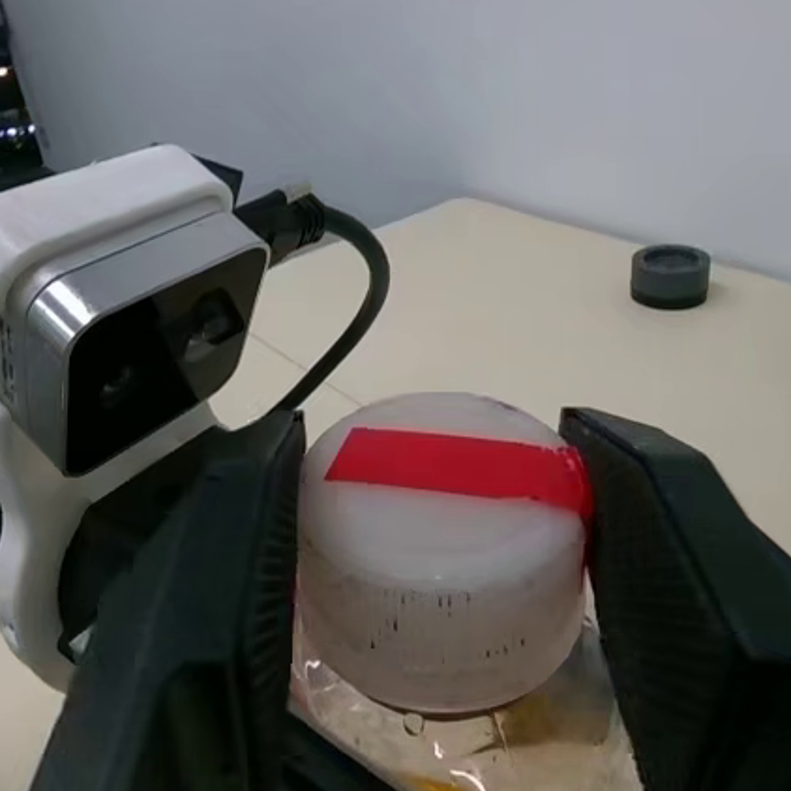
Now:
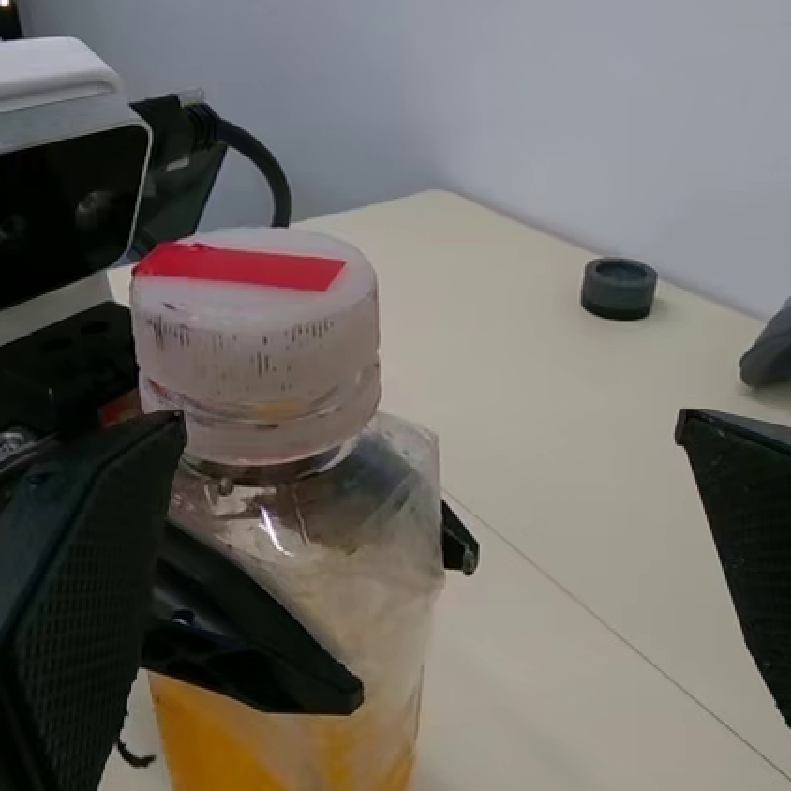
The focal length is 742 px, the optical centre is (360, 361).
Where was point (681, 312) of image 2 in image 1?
[738, 293]
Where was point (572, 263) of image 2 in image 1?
[612, 254]
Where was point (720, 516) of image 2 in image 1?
on the gripper
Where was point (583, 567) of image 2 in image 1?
hidden
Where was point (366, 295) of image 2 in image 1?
moved
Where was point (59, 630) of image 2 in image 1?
on the gripper
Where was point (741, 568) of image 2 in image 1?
on the gripper
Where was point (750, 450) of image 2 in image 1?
on the gripper
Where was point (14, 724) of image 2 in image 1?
on the gripper
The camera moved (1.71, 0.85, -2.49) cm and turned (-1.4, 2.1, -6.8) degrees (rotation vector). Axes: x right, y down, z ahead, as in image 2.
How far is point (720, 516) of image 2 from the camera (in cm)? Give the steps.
Match in image 1: it moves with the camera, so can't triangulate
Depth by eye ≈ 9.4 cm
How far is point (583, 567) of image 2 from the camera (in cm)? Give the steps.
Match in image 1: hidden, so can't triangulate
Depth by eye ≈ 39.4 cm
